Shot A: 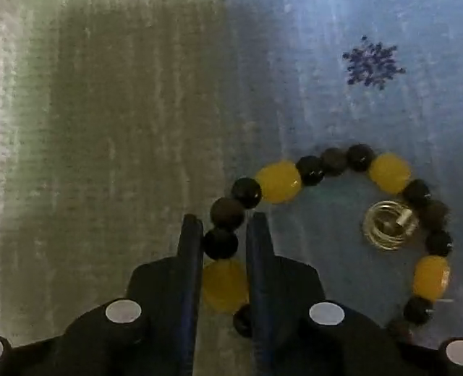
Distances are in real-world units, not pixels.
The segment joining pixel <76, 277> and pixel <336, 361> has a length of 4 inches.
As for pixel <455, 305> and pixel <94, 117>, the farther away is pixel <94, 117>.
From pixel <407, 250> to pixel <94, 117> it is 5 inches.
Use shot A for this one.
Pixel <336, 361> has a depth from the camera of 3 inches.
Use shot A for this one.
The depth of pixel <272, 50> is 6 inches.
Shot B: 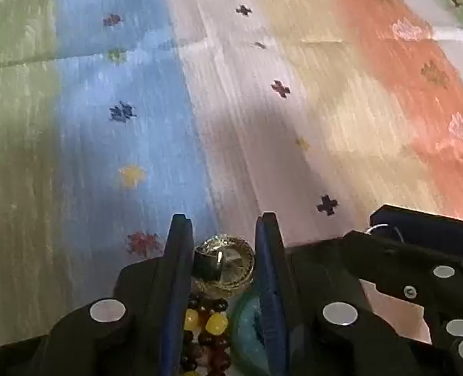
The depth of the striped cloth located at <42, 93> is 14 inches.
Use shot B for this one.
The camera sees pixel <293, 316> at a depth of 3 inches.
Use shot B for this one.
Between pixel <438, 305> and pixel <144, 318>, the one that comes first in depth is pixel <144, 318>.
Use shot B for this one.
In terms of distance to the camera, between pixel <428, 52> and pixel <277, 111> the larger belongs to pixel <428, 52>.
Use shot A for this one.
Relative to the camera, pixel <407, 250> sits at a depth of 5 inches.
